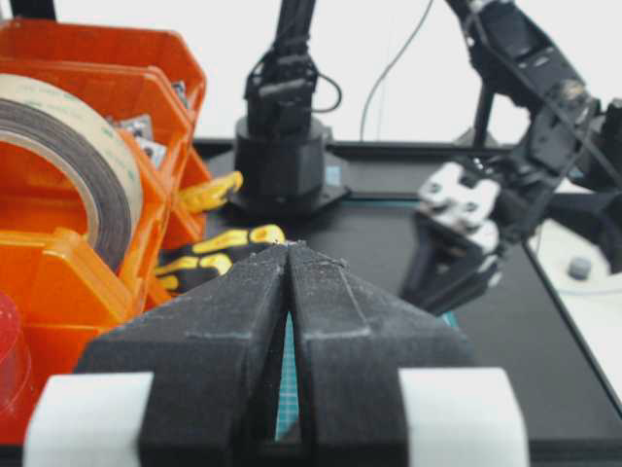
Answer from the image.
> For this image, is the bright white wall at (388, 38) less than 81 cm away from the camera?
No
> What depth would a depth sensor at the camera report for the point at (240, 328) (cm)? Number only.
6.4
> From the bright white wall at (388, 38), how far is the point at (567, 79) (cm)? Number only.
102.8
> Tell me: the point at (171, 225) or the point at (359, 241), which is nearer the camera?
point at (171, 225)
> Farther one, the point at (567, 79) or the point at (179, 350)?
point at (567, 79)
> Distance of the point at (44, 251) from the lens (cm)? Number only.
31.1
